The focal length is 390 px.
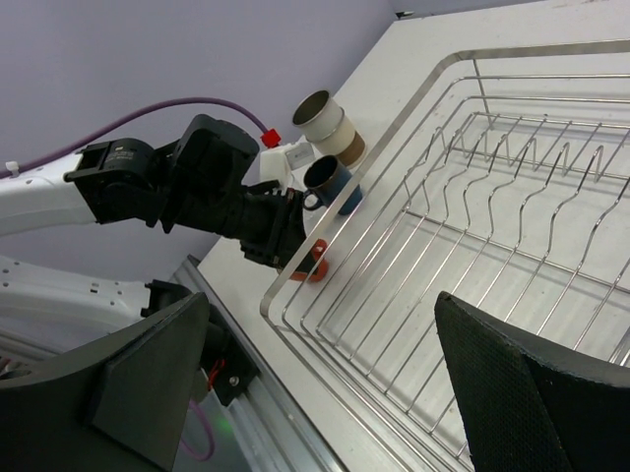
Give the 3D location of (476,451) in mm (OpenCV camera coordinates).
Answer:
(43, 58, 107)

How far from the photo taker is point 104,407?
0.078 meters

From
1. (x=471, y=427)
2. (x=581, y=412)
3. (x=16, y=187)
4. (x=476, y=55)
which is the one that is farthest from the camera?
(x=476, y=55)

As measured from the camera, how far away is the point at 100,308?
0.463m

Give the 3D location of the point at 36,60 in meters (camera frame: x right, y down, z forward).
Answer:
(-0.443, -0.282, 0.592)

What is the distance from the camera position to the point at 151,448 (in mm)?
99

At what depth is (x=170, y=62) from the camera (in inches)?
27.17

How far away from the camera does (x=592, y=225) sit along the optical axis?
375 mm

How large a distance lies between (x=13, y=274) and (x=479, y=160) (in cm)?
57.4

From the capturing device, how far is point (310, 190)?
0.568 metres

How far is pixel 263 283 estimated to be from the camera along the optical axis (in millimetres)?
646

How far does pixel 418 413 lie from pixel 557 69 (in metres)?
0.471

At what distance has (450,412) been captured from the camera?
0.366 meters

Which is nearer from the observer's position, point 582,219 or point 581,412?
point 581,412

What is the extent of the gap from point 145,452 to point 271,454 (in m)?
0.416

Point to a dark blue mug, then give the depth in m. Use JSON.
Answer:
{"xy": [330, 181], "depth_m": 0.548}

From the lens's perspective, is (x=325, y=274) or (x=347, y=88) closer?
(x=325, y=274)

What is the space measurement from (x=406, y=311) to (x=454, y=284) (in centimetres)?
6.3
